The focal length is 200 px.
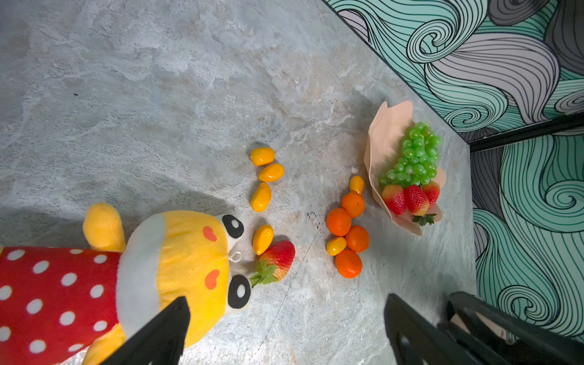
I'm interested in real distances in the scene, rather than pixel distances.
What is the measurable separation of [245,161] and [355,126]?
0.257 meters

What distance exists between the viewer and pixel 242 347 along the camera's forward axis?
0.838 feet

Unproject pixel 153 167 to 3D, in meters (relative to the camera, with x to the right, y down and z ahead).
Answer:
(-0.153, -0.021, 0.234)

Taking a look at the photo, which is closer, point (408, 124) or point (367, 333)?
point (367, 333)

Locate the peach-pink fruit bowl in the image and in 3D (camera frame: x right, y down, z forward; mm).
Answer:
(386,132), at (215, -111, 444)

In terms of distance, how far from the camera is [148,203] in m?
0.227

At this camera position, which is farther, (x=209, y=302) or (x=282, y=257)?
(x=282, y=257)

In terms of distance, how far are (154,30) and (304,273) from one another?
1.203 ft

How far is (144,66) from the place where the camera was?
244 mm

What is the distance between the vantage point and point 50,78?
0.200 m

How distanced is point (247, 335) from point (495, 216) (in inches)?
33.86

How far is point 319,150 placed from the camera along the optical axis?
36.7cm

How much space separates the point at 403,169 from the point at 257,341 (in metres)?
0.395

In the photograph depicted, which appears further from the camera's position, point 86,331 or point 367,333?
point 367,333

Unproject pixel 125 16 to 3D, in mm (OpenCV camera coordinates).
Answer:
(-191, -189, 241)

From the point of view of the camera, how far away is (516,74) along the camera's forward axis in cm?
53.7

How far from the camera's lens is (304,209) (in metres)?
0.333

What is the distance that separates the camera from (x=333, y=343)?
324mm
